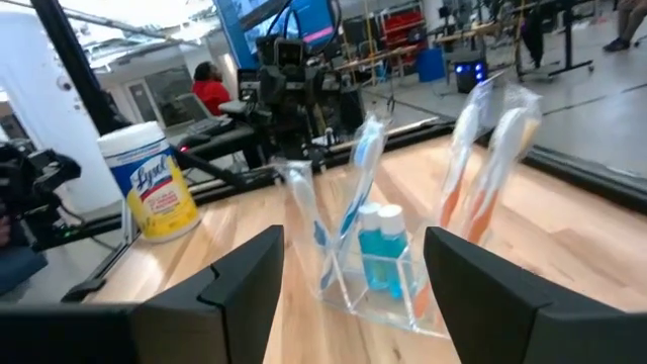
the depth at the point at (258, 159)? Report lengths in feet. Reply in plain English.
4.0ft.
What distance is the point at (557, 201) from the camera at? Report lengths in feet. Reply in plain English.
Maybe 1.4ft.
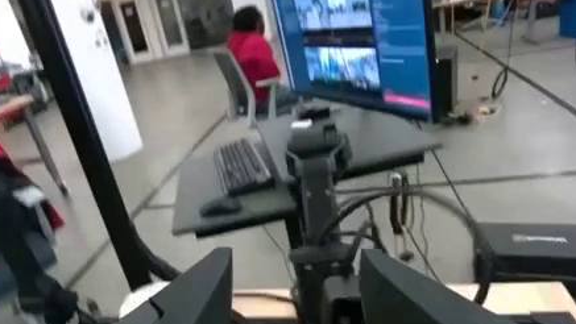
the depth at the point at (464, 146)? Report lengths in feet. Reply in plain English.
11.7ft.
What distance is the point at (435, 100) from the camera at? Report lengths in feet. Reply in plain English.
Maybe 3.3ft.
